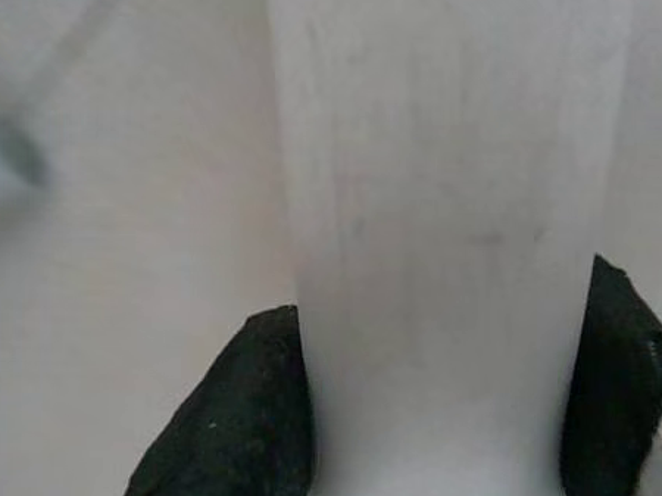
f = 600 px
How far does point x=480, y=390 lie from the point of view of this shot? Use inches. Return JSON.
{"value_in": 2.6}
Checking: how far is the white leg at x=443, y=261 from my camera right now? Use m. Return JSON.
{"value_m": 0.060}
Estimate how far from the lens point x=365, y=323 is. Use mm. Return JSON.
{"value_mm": 64}
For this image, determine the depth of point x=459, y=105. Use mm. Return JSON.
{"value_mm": 57}
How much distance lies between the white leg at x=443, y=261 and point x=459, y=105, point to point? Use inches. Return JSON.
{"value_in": 0.6}
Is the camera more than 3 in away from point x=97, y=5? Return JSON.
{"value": true}
